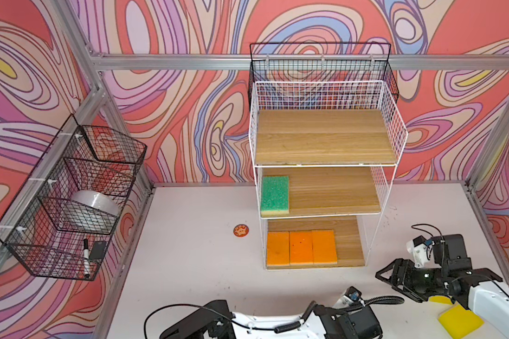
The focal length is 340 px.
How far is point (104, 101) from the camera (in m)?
0.96
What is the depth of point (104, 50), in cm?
90.3
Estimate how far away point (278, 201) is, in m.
0.82
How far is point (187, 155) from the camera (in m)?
1.18
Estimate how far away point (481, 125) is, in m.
1.12
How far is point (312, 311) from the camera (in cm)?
59.1
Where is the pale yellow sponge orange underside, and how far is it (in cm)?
(324, 250), 102.4 cm
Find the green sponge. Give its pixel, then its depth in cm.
(275, 191), 84.6 cm
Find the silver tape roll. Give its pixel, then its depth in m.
(95, 206), 0.715 m
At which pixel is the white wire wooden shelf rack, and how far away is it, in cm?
(338, 145), 74.0 cm
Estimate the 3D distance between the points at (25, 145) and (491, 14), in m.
1.14
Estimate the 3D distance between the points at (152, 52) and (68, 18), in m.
0.19
